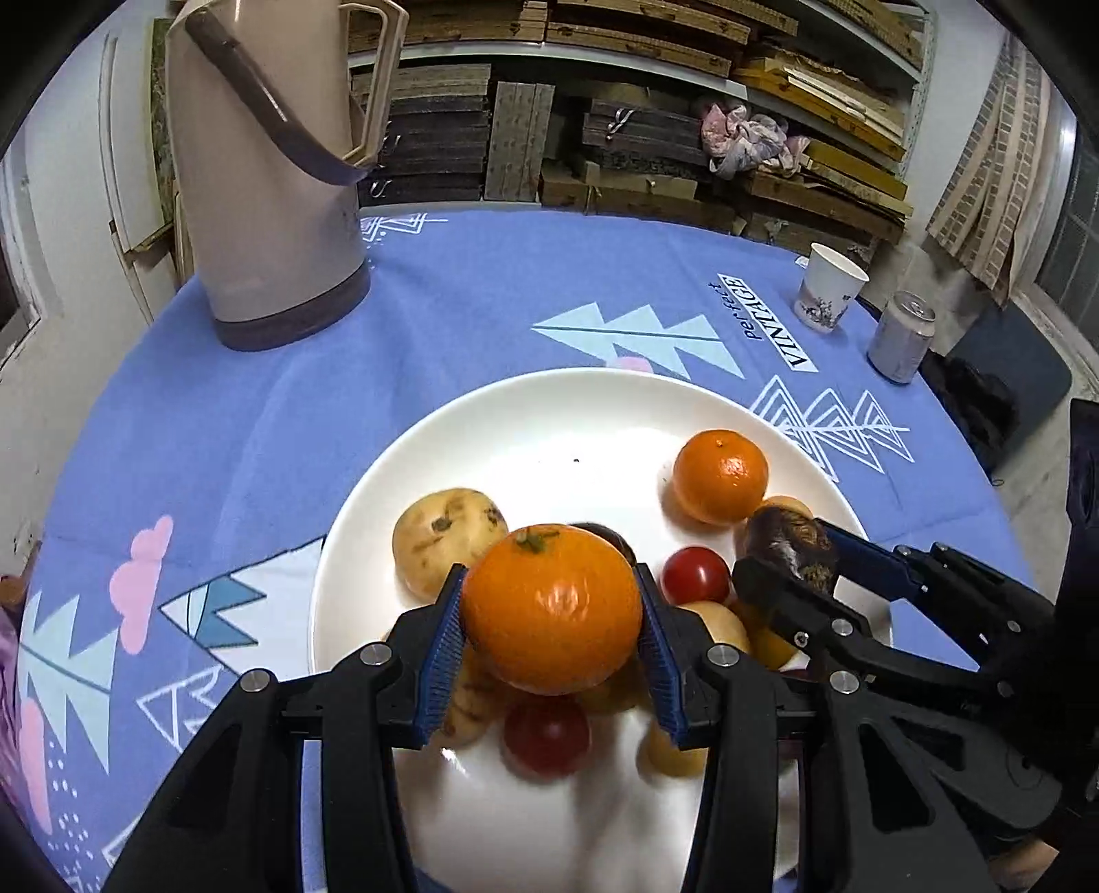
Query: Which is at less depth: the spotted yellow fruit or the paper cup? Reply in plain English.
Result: That's the spotted yellow fruit.
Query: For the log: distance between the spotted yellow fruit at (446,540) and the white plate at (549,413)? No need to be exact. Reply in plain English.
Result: About 10cm, straight-line.
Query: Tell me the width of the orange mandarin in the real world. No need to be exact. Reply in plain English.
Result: Just about 4cm.
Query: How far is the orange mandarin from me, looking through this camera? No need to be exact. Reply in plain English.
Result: Depth: 9cm.
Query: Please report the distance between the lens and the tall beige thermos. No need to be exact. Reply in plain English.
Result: The tall beige thermos sits about 18cm away.
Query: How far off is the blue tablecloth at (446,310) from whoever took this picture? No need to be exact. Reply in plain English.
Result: Its depth is about 32cm.
